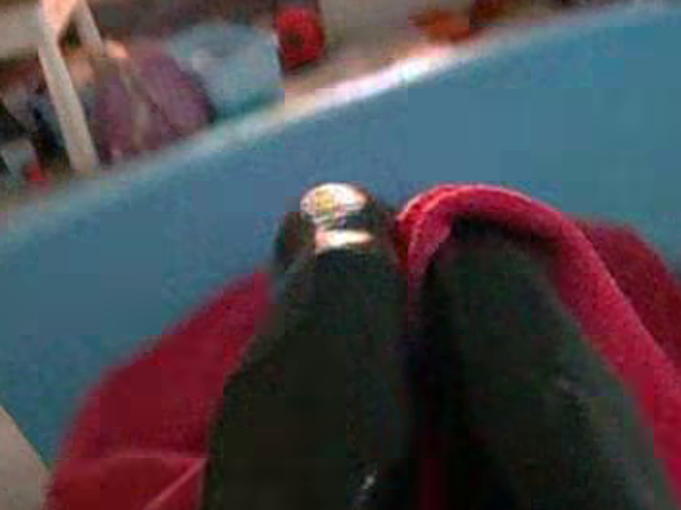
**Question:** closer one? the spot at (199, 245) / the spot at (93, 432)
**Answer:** the spot at (93, 432)

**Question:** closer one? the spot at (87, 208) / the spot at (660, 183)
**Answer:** the spot at (87, 208)

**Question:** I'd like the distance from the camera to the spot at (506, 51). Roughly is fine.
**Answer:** 352 millimeters

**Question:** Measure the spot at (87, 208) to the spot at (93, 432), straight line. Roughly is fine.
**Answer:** 102 millimeters

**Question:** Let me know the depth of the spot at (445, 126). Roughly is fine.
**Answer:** 347 millimeters

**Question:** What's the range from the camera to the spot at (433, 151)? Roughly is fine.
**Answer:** 348 millimeters

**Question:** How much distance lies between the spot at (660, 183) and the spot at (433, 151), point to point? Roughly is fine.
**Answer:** 133 millimeters

